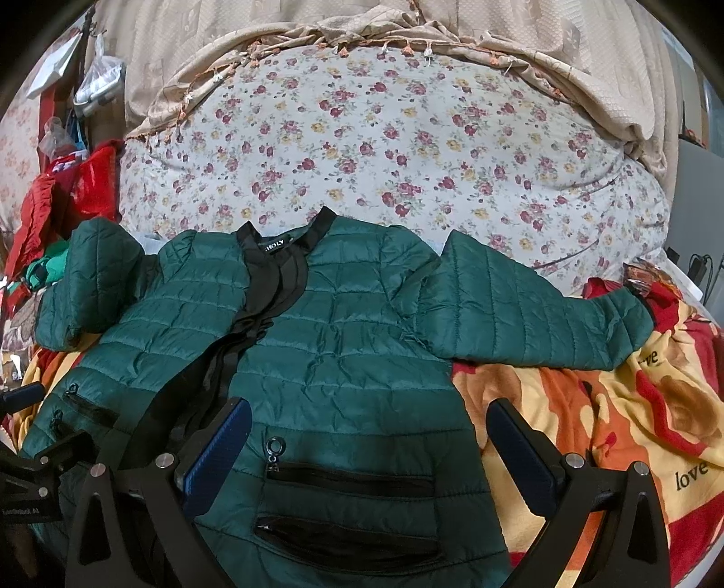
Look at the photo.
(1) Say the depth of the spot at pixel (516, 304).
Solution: The depth is 12.0 inches.
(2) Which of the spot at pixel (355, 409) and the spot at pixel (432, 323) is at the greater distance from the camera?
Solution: The spot at pixel (432, 323) is farther.
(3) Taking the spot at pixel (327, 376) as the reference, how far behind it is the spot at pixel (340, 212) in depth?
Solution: Roughly 8.7 inches farther from the camera.
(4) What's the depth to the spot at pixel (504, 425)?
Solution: Roughly 3.5 inches from the viewpoint.
